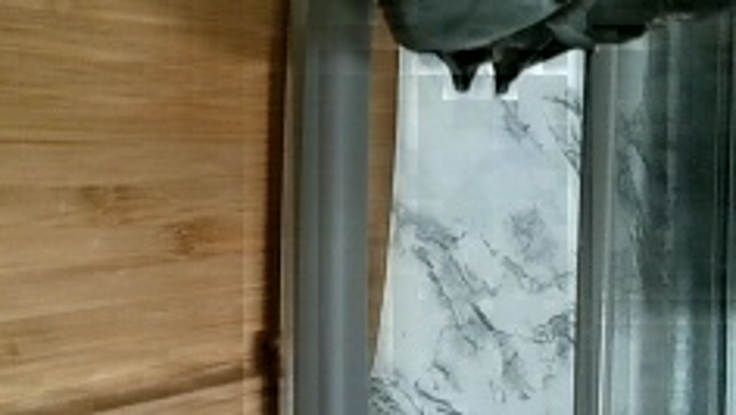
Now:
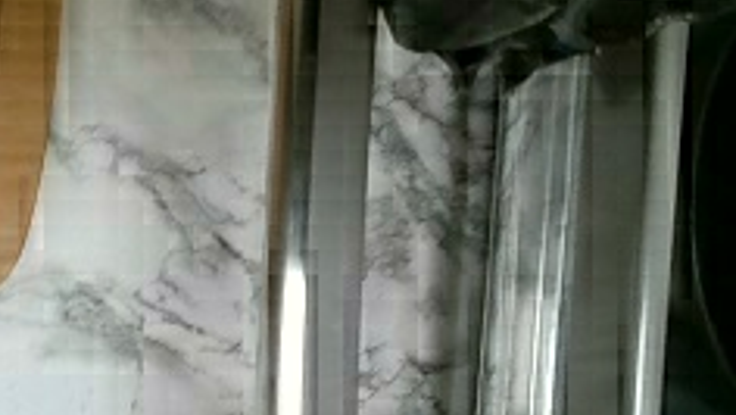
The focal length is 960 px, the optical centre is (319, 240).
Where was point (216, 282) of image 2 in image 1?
[476, 360]
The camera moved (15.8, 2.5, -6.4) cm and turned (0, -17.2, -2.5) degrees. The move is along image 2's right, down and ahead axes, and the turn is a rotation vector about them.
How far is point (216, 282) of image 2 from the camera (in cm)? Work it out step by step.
Same point in image 1: (476, 360)
Lens distortion: small
With the camera's turn undone = (476, 360) rotated by (0, 17.2, 2.5) degrees = (791, 386)
Shift in x = 791 - 216 = 575 px
Pixels from centre = 791 - 319 = 472 px
Depth = (focal length × move right - pixels from centre × move ahead) / shift = (960 × 15.8 - 472 × (-6.4)) / 575 = (15168 - (-3020.8)) / 575 = 18188.8 / 575 = 31.6 cm
